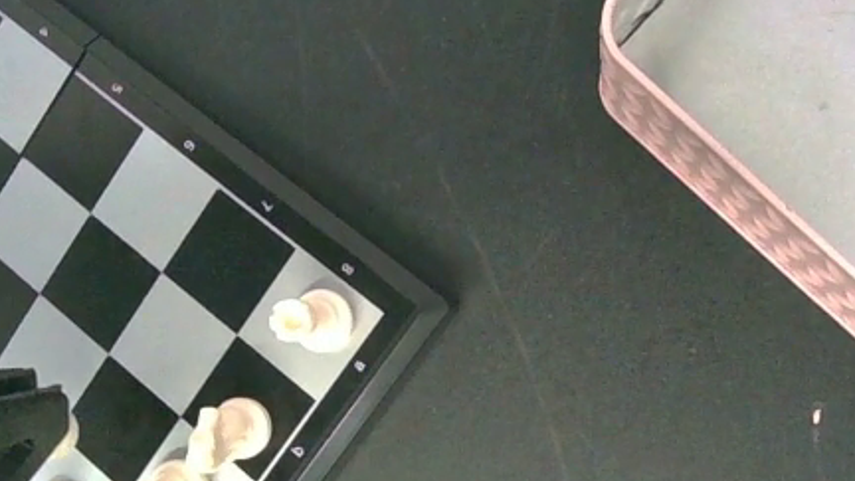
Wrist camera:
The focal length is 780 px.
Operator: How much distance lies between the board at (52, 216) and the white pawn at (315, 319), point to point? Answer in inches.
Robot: 4.0 inches
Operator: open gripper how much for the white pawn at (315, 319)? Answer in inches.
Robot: 0.7 inches
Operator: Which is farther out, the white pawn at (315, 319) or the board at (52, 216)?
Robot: the board
